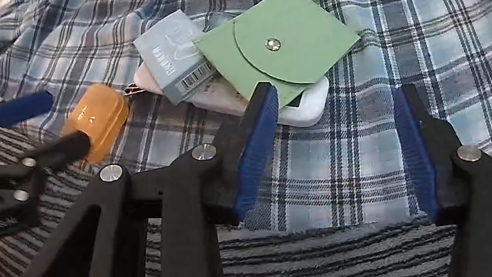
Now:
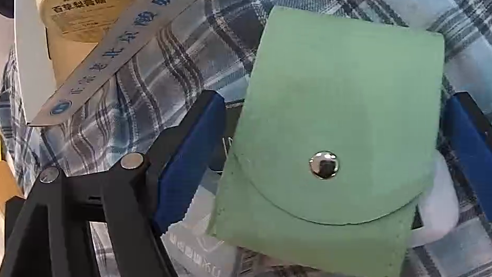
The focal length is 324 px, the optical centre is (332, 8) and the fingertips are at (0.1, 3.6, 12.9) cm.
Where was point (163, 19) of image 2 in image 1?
out of view
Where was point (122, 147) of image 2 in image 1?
[143, 17]
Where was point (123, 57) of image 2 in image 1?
out of view
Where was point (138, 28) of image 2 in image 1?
out of view
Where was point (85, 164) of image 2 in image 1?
[93, 20]
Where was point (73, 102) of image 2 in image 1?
out of view
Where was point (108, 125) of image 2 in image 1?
[140, 4]
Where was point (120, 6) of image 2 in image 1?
out of view
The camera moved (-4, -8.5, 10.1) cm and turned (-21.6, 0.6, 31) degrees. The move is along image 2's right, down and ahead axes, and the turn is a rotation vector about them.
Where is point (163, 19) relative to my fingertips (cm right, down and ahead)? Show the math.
In image 1: out of view, so can't triangulate
Estimated depth: about 16.6 cm
Right of the camera: about -9.6 cm
Down from the camera: about 0.6 cm
Offset = (right, down, depth) - fingertips = (-9.6, 0.6, 16.6) - (0.1, 3.6, 12.9) = (-9.7, -3.0, 3.7) cm
Would closing now pinch that exact spot? no
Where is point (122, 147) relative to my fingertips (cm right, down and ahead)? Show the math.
In image 1: (143, 17)
Lens distortion: too large to triangulate
Estimated depth: about 16.0 cm
Right of the camera: about -13.3 cm
Down from the camera: about 8.9 cm
Offset = (right, down, depth) - fingertips = (-13.3, 8.9, 16.0) - (0.1, 3.6, 12.9) = (-13.4, 5.3, 3.1) cm
Would closing now pinch that exact spot? no
